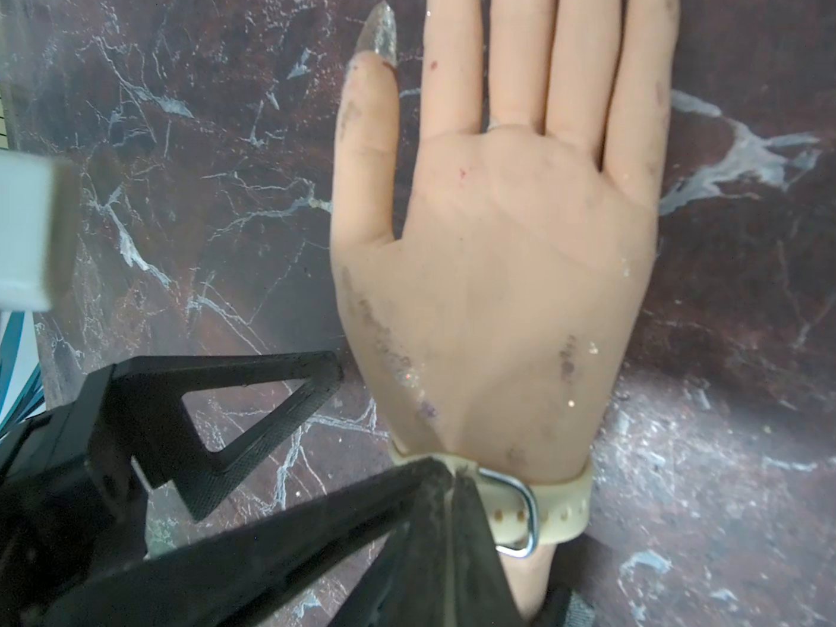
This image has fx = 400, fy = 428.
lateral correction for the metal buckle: right
